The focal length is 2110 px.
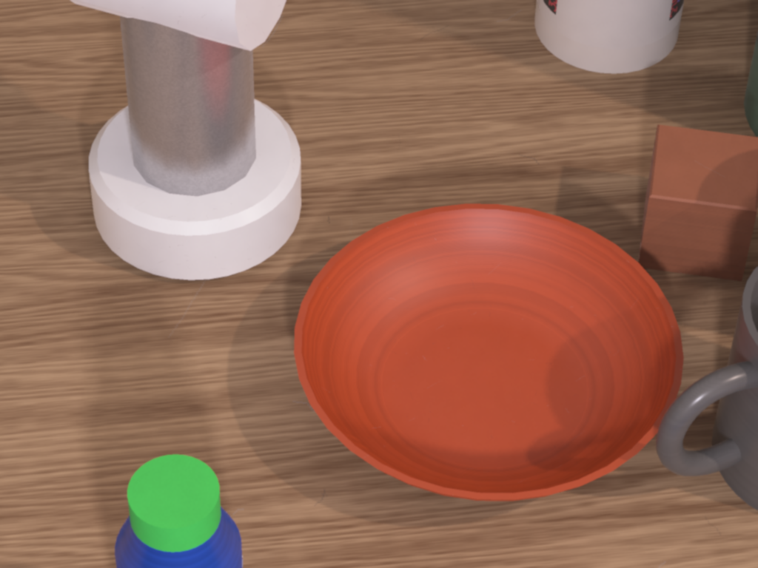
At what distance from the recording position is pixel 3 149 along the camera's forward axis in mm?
938

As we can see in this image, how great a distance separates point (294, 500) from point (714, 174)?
0.732ft

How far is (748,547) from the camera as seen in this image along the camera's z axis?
2.628 ft

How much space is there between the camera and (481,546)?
0.799 metres

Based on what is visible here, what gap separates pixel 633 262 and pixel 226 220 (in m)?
0.167

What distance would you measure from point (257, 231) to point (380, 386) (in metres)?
0.086

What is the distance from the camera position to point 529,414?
0.837m

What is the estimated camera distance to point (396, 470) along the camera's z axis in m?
0.784

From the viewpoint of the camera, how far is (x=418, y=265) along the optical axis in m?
0.875

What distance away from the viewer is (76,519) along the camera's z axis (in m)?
0.803

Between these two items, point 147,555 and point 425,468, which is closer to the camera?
point 147,555

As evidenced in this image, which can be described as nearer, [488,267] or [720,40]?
[488,267]

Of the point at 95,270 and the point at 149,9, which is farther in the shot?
the point at 95,270

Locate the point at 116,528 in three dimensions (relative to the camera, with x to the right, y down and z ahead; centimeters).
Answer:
(-10.0, 9.3, 80.1)

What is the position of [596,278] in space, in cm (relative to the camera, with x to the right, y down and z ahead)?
(9.0, -0.2, 86.7)

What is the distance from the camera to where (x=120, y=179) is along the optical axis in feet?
2.879

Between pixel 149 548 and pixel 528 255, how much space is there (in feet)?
0.832

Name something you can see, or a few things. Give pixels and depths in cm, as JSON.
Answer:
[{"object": "block", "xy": [700, 203], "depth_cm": 86.3}, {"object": "bowl", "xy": [488, 351], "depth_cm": 85.9}]
